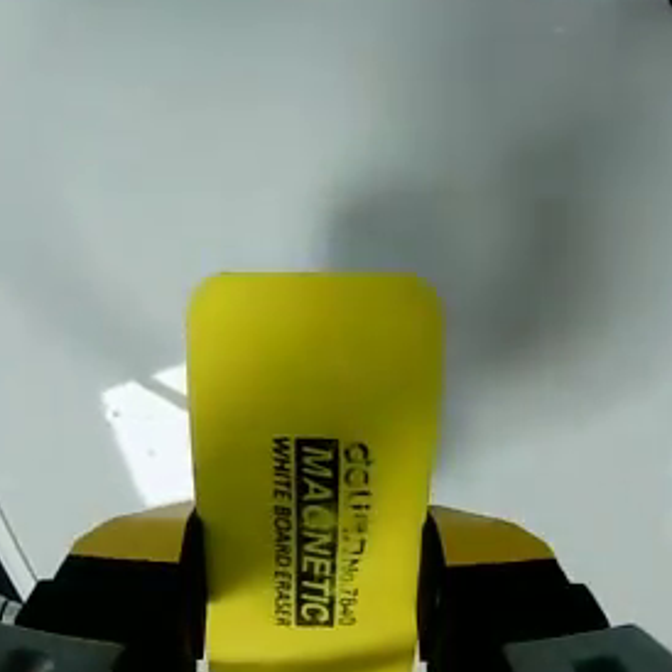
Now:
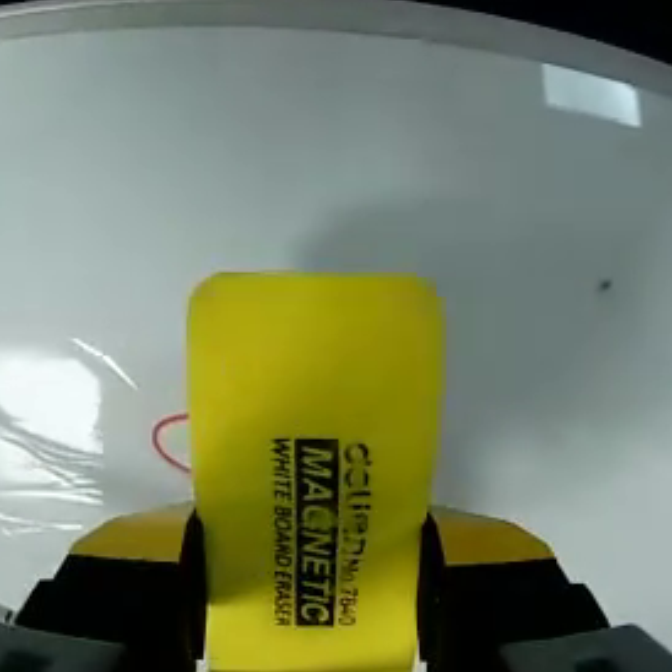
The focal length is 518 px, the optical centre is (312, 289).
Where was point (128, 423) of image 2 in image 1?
out of view
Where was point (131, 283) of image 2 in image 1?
out of view
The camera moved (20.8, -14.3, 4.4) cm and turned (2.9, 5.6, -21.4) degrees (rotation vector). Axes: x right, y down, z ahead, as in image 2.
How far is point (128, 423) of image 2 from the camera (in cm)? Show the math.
Match in image 1: out of view, so can't triangulate
Depth ≈ 15.6 cm
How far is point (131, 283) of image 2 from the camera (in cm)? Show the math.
Match in image 1: out of view, so can't triangulate
Depth ≈ 15.7 cm
